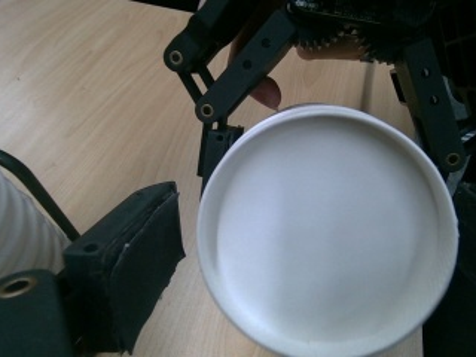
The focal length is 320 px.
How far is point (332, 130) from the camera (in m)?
0.071
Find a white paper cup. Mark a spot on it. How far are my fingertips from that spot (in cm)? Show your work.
Where the fingertips would meet: pixel (307, 200), depth: about 11.4 cm
White paper cup: pixel (326, 228), depth: about 7.8 cm
Ahead = object depth - fingertip depth = 7.8 - 11.4 = -3.6 cm
Right of the fingertips: about 0.2 cm
Down from the fingertips: about 0.4 cm
Distance = sqrt(ahead^2 + right^2 + down^2) = sqrt((-3.6)^2 + 0.2^2 + 0.4^2) = 3.6 cm
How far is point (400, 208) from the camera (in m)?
0.076
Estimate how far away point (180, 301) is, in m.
0.240
